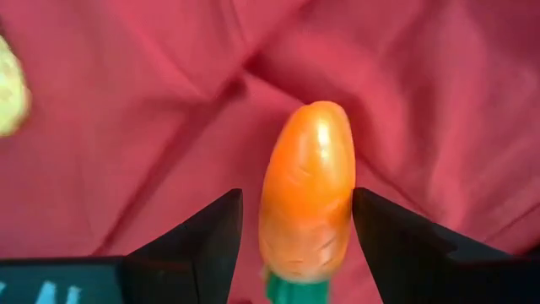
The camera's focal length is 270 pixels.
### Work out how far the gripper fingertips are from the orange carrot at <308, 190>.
~13 mm

